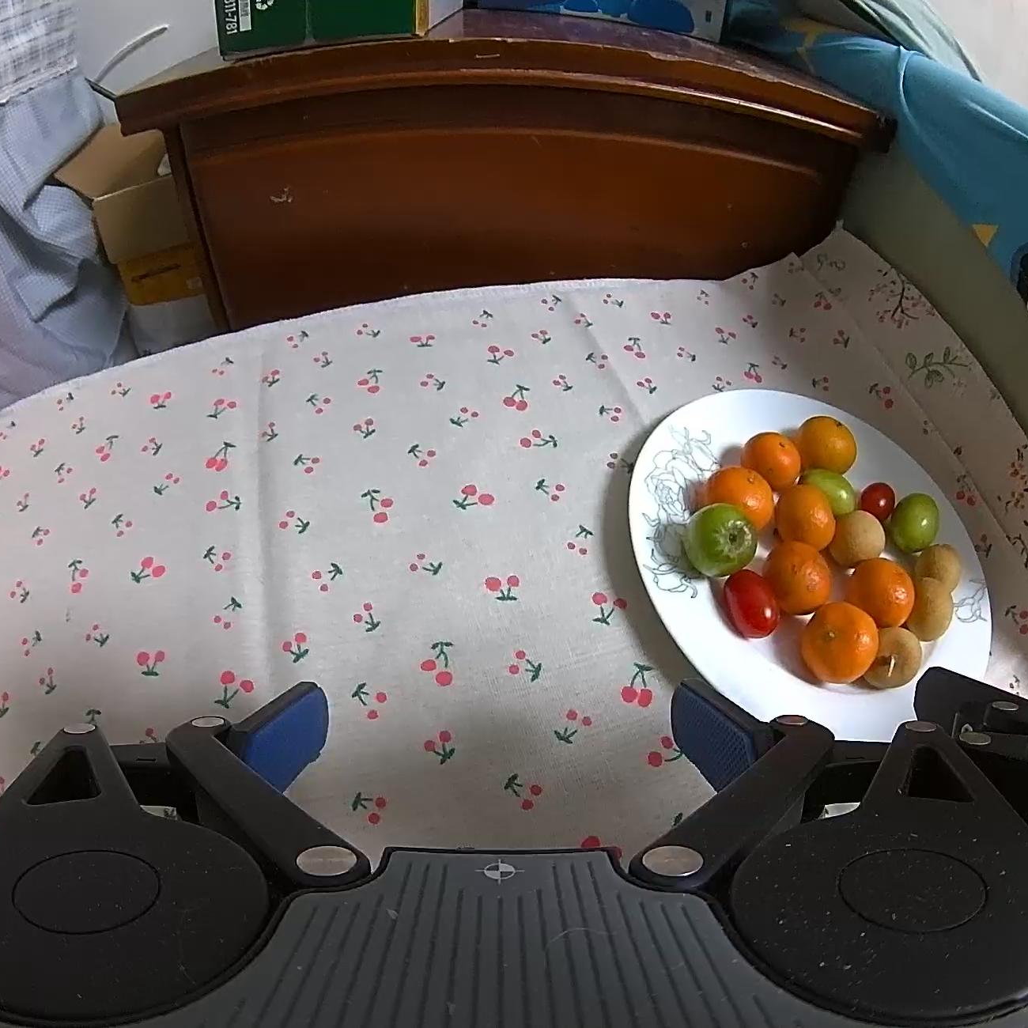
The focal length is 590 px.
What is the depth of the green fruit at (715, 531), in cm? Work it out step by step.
Physical span ≈ 2.8 cm
Edges: (703, 507), (735, 571)
Apparent span = √((735 − 703)² + (571 − 507)²) = 72 px
Distance from the camera = focal length × physical span / apparent span = 590 × 2.8 / 72 = 22.9 cm
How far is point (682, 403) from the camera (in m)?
0.310
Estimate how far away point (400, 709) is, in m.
0.212
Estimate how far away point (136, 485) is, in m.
0.260
